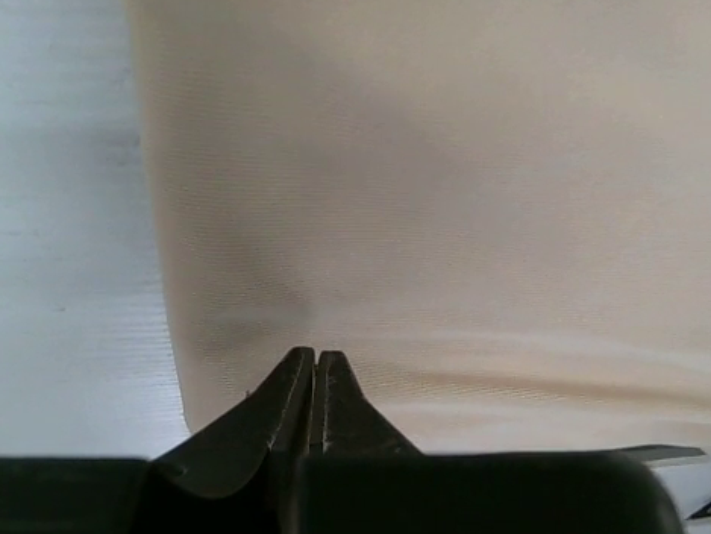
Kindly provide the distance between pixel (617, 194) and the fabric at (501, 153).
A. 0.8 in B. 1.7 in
B
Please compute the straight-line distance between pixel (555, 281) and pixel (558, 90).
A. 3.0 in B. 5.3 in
A
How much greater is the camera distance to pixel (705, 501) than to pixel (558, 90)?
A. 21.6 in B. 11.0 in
B
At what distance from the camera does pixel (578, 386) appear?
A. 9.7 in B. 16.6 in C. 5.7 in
A
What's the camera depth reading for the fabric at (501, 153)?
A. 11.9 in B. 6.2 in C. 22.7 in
B
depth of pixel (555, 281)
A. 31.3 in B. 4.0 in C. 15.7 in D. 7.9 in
D
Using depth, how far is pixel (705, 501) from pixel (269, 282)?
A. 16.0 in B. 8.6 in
A
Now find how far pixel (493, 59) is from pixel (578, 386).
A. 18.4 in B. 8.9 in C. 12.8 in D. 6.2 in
D
